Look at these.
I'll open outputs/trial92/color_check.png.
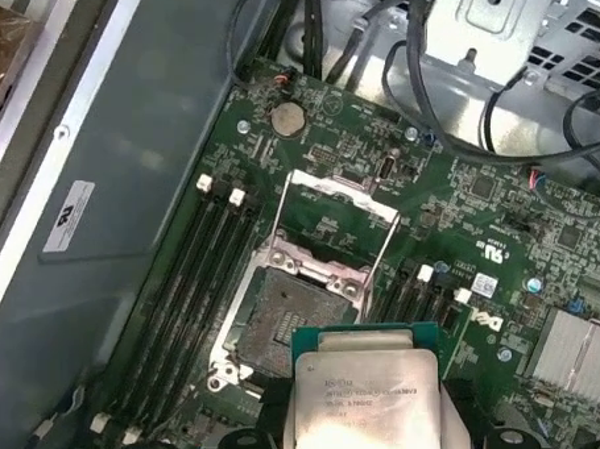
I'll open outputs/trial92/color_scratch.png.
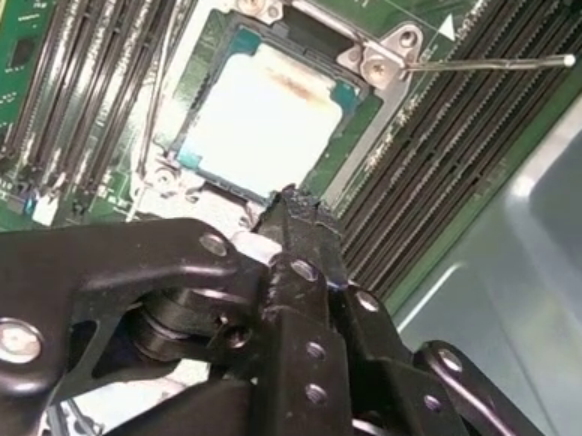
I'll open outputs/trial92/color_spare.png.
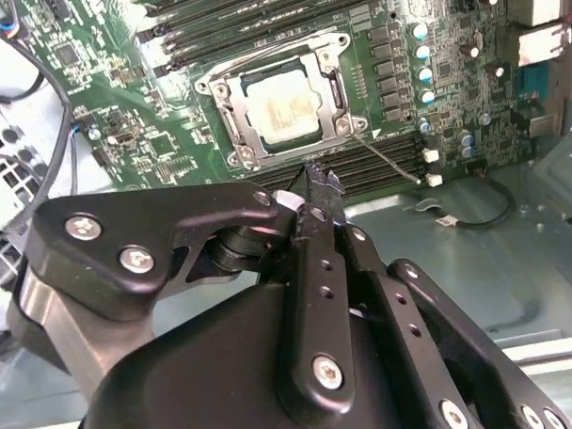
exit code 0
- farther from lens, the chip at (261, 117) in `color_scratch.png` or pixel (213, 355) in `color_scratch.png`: the chip at (261, 117) in `color_scratch.png`
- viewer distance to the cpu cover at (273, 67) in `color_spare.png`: 23.2 cm
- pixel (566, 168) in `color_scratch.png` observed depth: 21.2 cm
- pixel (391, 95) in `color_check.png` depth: 31.4 cm
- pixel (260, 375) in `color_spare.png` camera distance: 6.4 cm
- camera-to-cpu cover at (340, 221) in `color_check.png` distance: 31.1 cm
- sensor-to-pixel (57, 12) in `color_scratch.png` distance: 18.9 cm
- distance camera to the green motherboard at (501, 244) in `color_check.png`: 30.2 cm
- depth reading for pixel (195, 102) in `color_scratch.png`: 20.8 cm
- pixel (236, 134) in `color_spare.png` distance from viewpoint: 25.5 cm
